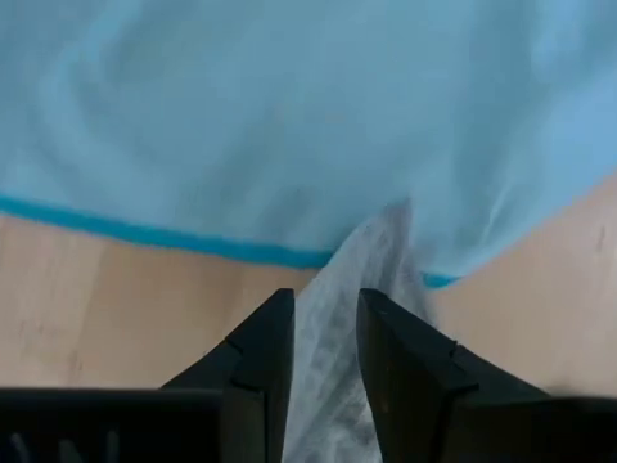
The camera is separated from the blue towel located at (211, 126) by 5.4 inches.
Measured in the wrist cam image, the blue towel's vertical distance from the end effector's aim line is 1.7 inches up.
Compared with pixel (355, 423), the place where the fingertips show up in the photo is higher.
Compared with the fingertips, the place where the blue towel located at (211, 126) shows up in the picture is higher.
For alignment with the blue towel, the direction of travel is left.
